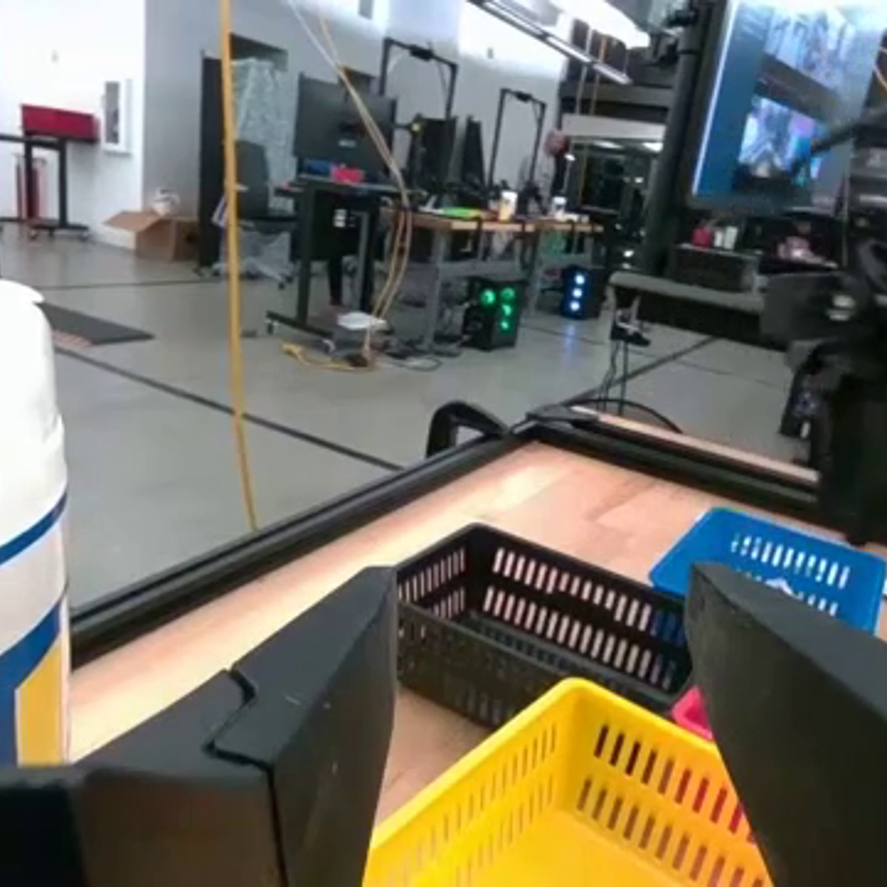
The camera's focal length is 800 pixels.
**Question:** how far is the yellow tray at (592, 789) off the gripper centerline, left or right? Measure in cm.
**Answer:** Right by 4 centimeters

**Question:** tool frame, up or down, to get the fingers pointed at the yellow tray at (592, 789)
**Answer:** Down

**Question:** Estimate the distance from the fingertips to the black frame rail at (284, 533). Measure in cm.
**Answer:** 42 centimeters

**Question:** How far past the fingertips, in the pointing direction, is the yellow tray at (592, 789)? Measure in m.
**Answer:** 0.16 meters

